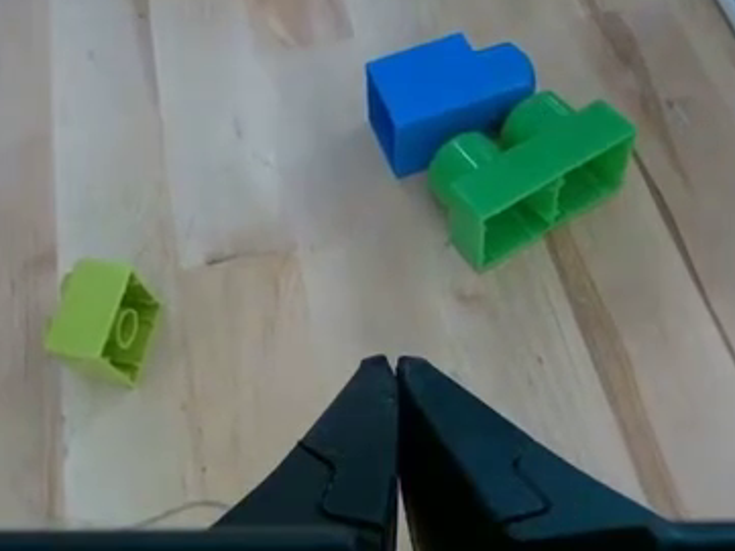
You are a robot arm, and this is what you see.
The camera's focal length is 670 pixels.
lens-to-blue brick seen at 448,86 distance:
23.3 centimetres.
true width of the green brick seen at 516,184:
4.1 centimetres.
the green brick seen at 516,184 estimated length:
6.6 centimetres.
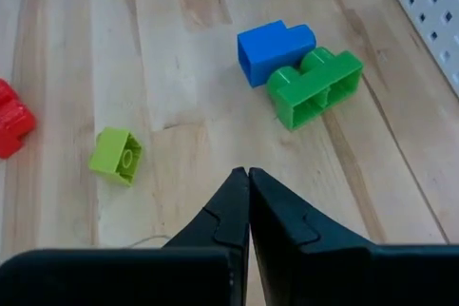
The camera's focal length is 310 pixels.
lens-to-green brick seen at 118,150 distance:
20.8 centimetres.
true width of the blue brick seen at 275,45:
3.6 centimetres.
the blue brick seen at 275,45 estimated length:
5.9 centimetres.
